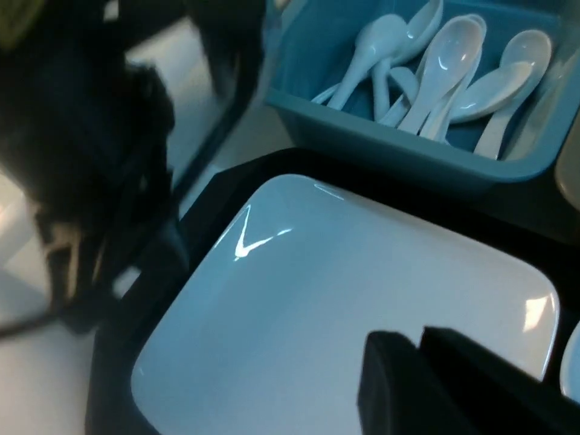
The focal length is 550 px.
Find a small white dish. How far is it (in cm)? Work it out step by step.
Pixel: (326, 269)
Edges: (172, 304), (558, 304)
Apparent span = 558 - 172 = 386 px
Real span ≈ 27.2 cm
Depth = focal length · real span / apparent span = 550 · 27.2 / 386 = 38.8 cm
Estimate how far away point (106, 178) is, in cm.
22.2
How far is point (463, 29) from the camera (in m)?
0.47
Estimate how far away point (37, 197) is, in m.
0.23
